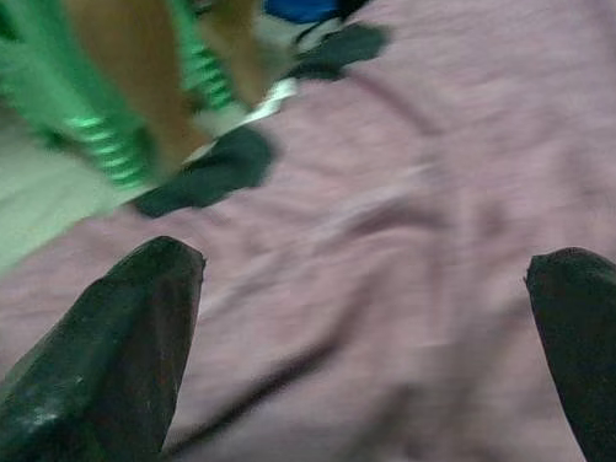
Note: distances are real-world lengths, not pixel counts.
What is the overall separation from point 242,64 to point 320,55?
0.626 meters

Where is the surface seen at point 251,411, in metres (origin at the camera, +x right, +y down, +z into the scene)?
(-0.017, 0.053, 0.147)

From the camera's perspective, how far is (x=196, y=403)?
14.7 centimetres

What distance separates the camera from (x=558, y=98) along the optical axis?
0.294 m

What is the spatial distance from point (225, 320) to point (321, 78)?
0.801 ft

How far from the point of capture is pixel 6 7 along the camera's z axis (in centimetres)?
84.9

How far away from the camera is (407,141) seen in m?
0.287

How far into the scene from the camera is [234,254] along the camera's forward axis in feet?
0.811

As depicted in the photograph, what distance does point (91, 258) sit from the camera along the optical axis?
25.8cm

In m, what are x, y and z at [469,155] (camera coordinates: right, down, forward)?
(0.065, -0.030, 0.200)

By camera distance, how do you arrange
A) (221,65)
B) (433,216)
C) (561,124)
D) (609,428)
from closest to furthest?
(609,428) → (433,216) → (561,124) → (221,65)

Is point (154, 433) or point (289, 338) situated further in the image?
point (289, 338)

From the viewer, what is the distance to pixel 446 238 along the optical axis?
16.0 cm

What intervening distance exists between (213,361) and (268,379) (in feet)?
0.060

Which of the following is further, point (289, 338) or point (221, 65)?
point (221, 65)

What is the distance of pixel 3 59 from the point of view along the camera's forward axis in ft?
3.139

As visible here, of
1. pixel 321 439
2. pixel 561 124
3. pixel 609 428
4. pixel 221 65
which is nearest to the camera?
pixel 609 428

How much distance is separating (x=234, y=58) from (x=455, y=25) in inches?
25.68

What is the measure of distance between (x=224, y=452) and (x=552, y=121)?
186mm

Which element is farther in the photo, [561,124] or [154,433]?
[561,124]

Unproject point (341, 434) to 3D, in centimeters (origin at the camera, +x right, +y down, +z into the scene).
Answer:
(0.9, 5.8, 14.0)

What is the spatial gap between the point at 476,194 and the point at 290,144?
149 millimetres

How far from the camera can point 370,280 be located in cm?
15.3
